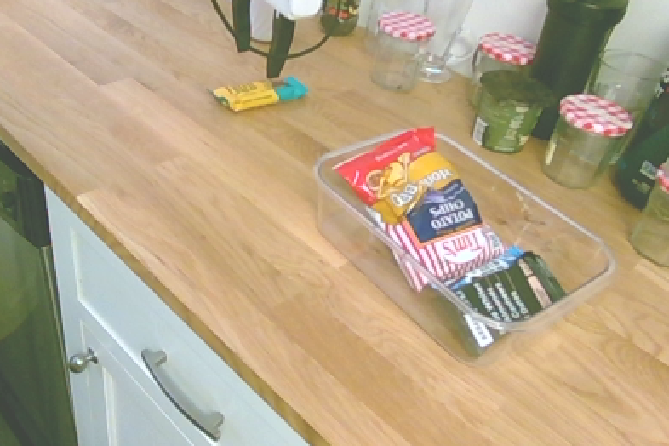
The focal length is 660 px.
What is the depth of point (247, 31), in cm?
89.5
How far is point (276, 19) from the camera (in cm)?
79.5
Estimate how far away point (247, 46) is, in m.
0.91
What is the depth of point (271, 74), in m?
0.84
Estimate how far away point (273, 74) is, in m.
0.84
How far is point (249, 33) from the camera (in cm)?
89.8
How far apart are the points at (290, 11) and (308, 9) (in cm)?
2.1
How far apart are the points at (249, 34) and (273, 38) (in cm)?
9.6
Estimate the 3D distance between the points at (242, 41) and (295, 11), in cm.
16.9
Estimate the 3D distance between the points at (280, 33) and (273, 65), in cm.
4.7
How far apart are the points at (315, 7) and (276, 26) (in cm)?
6.4
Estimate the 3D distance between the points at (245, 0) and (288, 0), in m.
0.14
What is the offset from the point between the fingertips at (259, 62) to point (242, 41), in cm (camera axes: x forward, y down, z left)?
1.8, -3.2, 2.3
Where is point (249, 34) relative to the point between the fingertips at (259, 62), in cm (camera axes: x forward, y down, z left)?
1.7, -4.1, 1.4
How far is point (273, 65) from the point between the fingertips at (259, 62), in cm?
5.3
